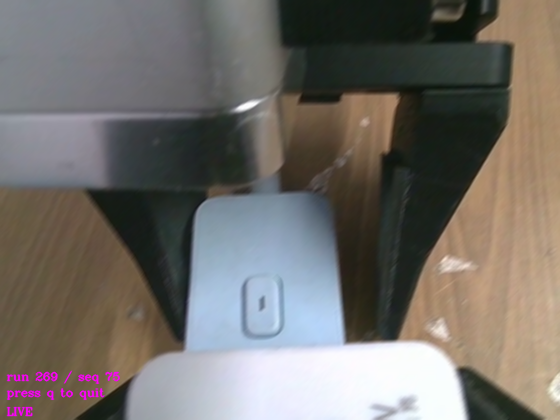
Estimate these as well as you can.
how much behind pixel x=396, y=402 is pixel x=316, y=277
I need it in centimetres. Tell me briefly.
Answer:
by 5.9 centimeters
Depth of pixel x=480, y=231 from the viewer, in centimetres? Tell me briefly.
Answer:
Somewhere near 16.7 centimeters.
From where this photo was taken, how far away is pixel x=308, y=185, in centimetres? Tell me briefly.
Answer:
Roughly 18.3 centimeters from the viewpoint.
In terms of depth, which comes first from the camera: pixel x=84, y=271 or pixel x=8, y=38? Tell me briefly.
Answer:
It looks like pixel x=8, y=38 is nearer.
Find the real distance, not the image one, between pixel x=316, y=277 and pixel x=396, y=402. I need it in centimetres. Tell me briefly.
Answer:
About 6.1 centimeters.
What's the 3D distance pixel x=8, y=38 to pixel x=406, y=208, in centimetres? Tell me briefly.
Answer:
Roughly 9.1 centimeters.
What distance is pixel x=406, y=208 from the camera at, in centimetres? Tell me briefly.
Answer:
It's 11.4 centimeters away.
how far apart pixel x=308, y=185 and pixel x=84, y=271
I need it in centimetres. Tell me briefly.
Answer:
Straight line: 8.9 centimeters.
